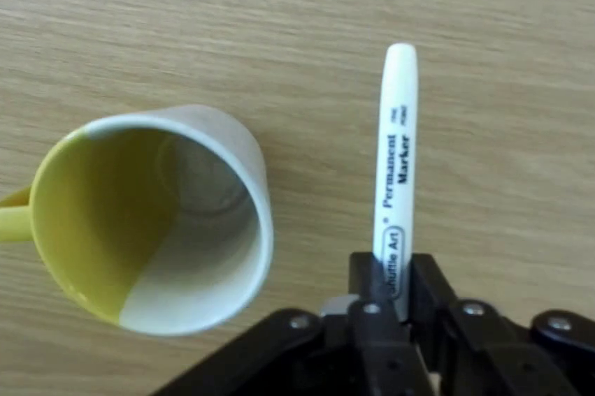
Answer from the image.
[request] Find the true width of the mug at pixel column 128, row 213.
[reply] Just about 104 mm.
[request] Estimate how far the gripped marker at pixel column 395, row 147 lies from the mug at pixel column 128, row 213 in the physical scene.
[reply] 174 mm or so.
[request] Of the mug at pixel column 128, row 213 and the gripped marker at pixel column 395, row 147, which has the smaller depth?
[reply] That's the gripped marker.
